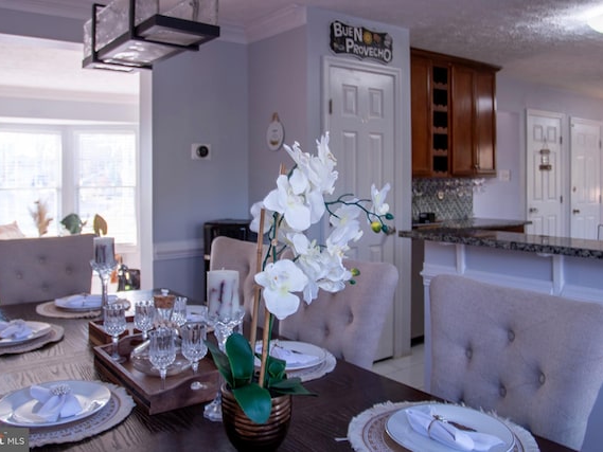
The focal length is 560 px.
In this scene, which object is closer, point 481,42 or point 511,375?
point 511,375

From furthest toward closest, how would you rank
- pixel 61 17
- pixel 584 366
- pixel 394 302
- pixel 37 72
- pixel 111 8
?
pixel 37 72, pixel 394 302, pixel 61 17, pixel 111 8, pixel 584 366

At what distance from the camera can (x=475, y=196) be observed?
5714mm

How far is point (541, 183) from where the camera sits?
6.28 meters

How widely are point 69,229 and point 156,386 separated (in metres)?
6.73

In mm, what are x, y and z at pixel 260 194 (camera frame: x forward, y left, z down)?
(4102, 305, -235)

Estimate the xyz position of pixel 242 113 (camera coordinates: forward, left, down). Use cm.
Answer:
(417, 45, -84)

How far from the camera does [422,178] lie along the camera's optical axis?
4.91m

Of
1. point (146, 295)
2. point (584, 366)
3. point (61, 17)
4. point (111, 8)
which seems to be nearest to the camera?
point (584, 366)

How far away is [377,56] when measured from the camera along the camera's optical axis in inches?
154

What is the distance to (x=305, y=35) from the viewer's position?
358 centimetres

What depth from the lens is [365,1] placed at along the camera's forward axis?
3488 millimetres

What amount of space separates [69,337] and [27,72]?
5014 mm

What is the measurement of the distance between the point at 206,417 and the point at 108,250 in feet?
3.61

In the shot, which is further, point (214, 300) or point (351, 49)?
point (351, 49)

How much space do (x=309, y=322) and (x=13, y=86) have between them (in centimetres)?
628

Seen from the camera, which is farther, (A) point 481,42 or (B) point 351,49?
(A) point 481,42

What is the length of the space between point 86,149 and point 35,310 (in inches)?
247

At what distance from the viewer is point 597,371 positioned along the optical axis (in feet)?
3.81

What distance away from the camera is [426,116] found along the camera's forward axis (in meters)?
4.68

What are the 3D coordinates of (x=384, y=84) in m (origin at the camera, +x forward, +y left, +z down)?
(4.01, -0.59, -1.02)

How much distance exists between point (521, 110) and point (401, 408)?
5585mm

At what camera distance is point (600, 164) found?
733 cm
